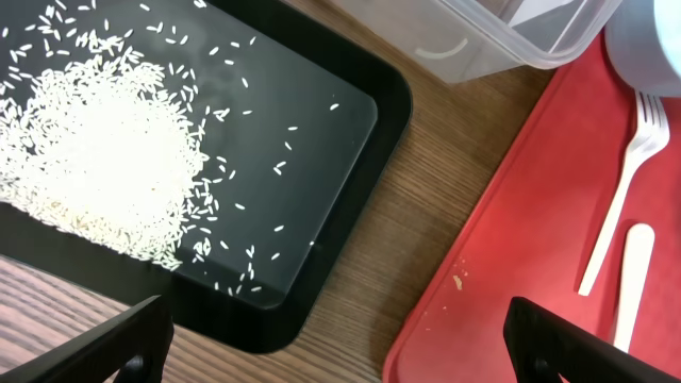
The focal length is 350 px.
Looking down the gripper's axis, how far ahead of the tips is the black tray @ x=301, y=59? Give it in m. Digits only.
0.169
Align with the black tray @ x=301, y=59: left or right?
left
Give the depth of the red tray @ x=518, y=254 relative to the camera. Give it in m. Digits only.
0.263
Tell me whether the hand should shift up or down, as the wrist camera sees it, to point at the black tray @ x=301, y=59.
up
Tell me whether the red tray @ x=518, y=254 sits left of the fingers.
nope
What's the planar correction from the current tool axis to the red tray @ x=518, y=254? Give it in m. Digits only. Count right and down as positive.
[0.136, 0.087]
